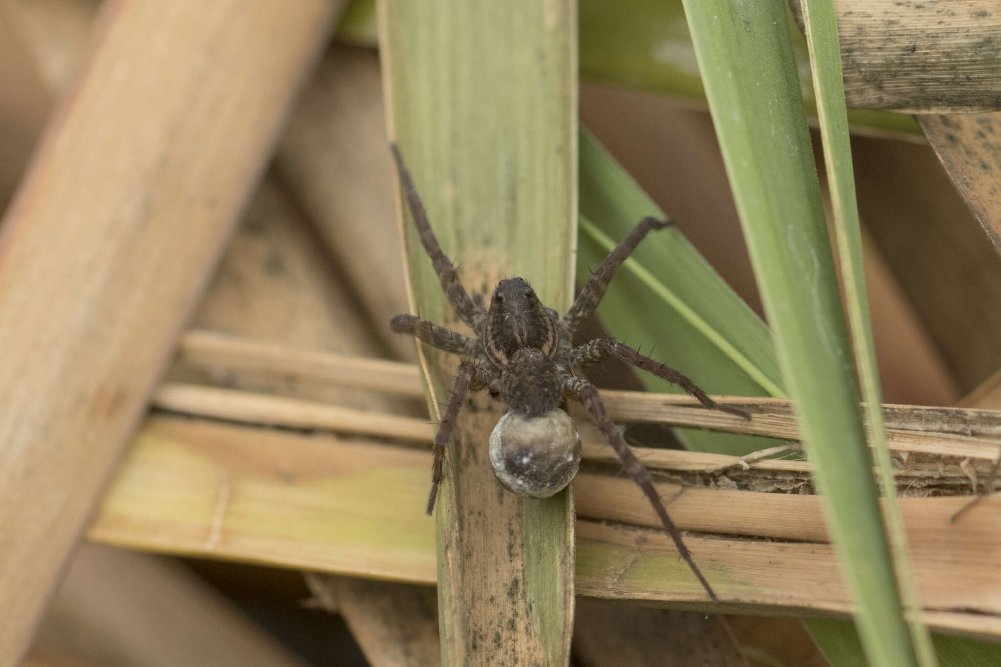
The photo places the spider at [534, 372] at a depth of 3.4 cm.
The photo places pixel [236, 410] at a depth of 3.8 cm.
Seen from the camera, pixel [255, 110] lies at a depth of 4.0 cm.
Pixel [236, 410] and the spider at [534, 372] sit about 1.5 cm from each other.
Pixel [161, 392] lies at roughly 3.8 cm from the camera.
The vector from pixel [161, 392] to pixel [255, 110] has a length of 1.5 cm.
From the lens, pixel [245, 443] is about 3.7 cm away.
